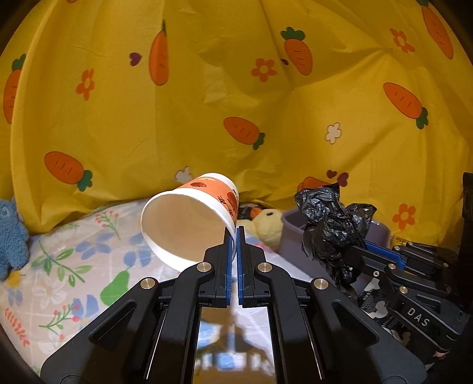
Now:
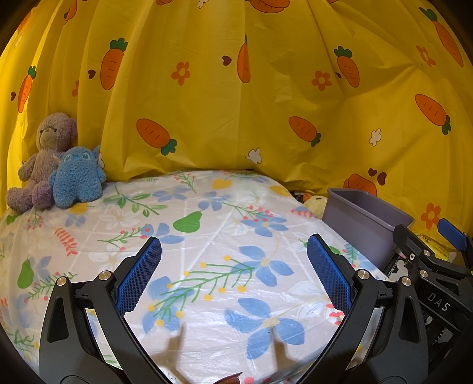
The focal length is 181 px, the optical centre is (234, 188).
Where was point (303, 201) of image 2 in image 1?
[251, 217]
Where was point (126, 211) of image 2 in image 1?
[54, 280]
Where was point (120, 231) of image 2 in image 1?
[53, 311]
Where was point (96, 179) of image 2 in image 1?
[19, 239]
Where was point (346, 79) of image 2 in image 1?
[294, 65]
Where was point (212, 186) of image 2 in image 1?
[139, 225]
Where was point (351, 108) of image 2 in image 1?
[300, 99]
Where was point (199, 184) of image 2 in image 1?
[123, 226]
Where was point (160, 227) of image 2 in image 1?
[88, 303]
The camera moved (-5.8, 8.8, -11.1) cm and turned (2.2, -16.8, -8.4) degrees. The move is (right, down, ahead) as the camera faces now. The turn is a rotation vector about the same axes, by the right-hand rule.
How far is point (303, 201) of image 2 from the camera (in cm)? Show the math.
Match in image 1: (251, 217)
Lens distortion: small
With the camera's turn undone = (251, 217) rotated by (-2.2, 16.8, 8.4) degrees = (302, 233)
Parallax in y = 233 − 201 = 32 px
Pixels from centre = 233 − 188 = 45 px
Depth = (focal length × move down − pixels from centre × move ahead) ÷ parallax = (181 × 8.8 − 45 × (-11.1)) ÷ 32 = (1592.8 − (-499.5)) ÷ 32 = 2092.3 ÷ 32 = 65.4 cm
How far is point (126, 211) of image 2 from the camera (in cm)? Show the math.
Match in image 1: (54, 280)
Lens distortion: too large to triangulate
Estimated depth ≈ 39.0 cm
